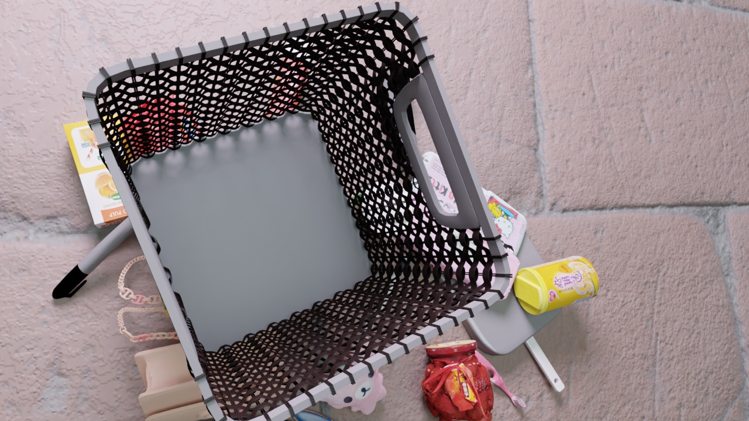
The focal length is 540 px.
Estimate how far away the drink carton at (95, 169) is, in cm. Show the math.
Endpoints: (79, 121), (112, 225)
Real span ≈ 12.5 cm
Apparent span = sqrt((112 - 79)^2 + (225 - 121)^2) = 109 px
Distance = focal length * real span / apparent span = 540 * 12.5 / 109 = 61.9 cm
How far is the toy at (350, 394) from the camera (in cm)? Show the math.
Endpoints: (328, 404), (382, 374)
Real span ≈ 7.9 cm
Apparent span = sqrt((382 - 328)^2 + (404 - 374)^2) = 62 px
Distance = focal length * real span / apparent span = 540 * 7.9 / 62 = 68.8 cm
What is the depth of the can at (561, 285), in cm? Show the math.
Endpoints: (514, 295), (597, 275)
Real span ≈ 12.3 cm
Apparent span = sqrt((597 - 514)^2 + (295 - 275)^2) = 85 px
Distance = focal length * real span / apparent span = 540 * 12.3 / 85 = 78.1 cm
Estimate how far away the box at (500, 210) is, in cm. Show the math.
Endpoints: (422, 155), (513, 281)
Real span ≈ 22.2 cm
Apparent span = sqrt((513 - 422)^2 + (281 - 155)^2) = 155 px
Distance = focal length * real span / apparent span = 540 * 22.2 / 155 = 77.3 cm
